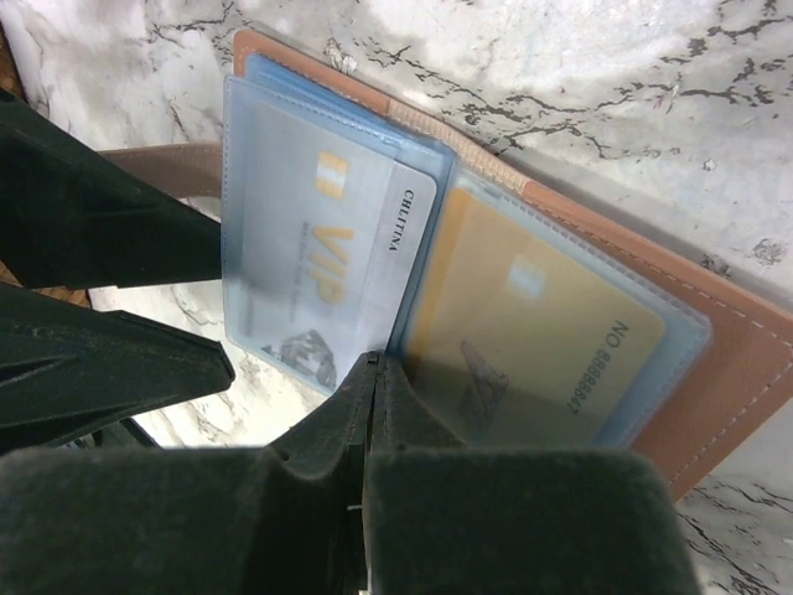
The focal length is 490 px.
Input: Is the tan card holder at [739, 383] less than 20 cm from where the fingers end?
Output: Yes
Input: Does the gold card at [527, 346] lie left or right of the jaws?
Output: Right
